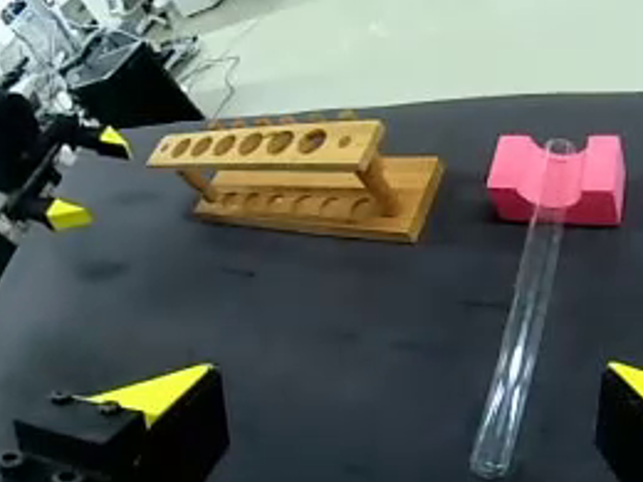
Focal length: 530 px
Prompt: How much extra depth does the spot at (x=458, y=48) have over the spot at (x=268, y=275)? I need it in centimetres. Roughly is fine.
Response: 145 cm

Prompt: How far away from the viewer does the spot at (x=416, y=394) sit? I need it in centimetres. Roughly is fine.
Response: 29 cm

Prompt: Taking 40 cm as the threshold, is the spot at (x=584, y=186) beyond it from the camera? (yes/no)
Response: no

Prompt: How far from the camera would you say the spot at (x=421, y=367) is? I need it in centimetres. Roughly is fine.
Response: 30 cm

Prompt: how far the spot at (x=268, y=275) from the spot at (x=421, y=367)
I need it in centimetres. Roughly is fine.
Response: 16 cm

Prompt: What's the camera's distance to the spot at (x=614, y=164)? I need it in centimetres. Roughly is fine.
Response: 26 cm

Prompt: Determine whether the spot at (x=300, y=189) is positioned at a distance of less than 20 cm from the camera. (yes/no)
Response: no

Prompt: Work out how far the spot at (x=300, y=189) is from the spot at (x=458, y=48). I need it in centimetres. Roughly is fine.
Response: 168 cm

